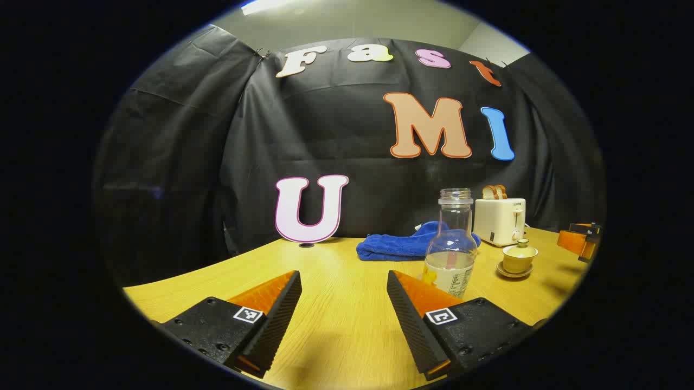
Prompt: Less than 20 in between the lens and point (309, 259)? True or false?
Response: true

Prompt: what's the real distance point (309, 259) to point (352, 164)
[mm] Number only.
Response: 403

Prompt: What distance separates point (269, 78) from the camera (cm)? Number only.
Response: 61.9

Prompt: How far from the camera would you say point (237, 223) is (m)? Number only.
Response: 0.612

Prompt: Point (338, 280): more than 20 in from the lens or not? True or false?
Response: false

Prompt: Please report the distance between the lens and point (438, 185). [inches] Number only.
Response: 23.5

